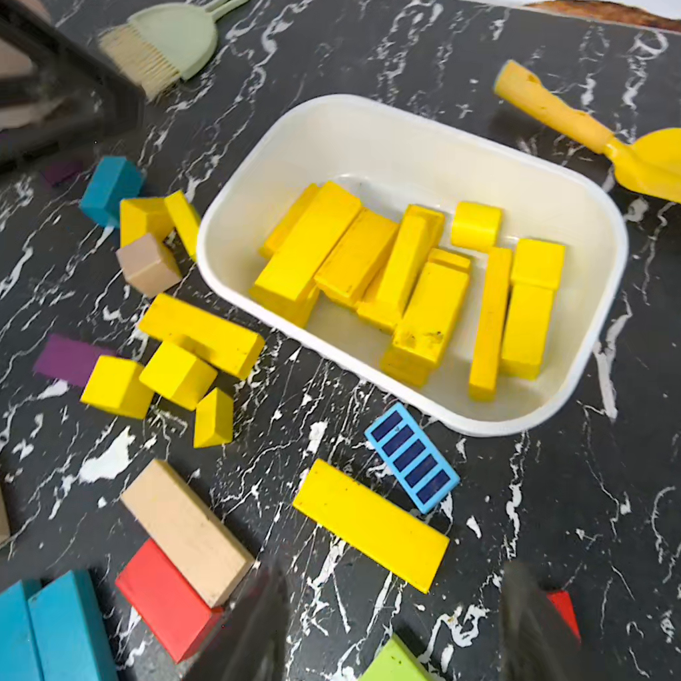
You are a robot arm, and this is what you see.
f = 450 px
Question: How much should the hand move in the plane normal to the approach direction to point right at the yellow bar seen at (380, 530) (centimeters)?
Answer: 1.0 cm to the left; 12.1 cm down

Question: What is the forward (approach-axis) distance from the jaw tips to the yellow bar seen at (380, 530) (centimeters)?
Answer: 11.9 cm

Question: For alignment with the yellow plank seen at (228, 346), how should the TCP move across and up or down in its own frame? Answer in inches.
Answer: 4.6 in to the left; 2.4 in down

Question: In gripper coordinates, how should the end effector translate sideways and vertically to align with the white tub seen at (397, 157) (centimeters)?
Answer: 0.1 cm to the left; 4.7 cm up

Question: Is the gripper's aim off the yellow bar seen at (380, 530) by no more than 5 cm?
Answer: no

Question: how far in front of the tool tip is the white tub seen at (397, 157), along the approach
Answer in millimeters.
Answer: 290 mm

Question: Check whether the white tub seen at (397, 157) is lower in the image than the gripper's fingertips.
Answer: no

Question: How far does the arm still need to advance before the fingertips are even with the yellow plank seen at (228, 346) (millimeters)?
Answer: 210 mm

